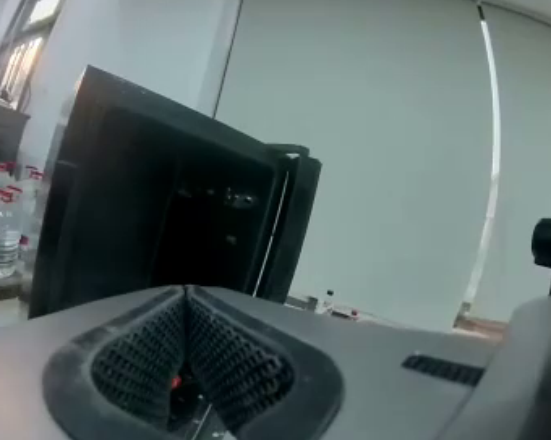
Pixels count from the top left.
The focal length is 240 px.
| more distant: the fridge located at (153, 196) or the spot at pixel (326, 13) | spot at pixel (326, 13) |
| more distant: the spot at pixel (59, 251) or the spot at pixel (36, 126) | spot at pixel (36, 126) |
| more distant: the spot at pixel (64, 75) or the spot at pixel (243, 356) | spot at pixel (64, 75) |
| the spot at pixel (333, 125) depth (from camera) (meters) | 1.52 |
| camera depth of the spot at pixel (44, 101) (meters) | 1.63 |
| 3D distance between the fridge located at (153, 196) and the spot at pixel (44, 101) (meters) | 2.64 |
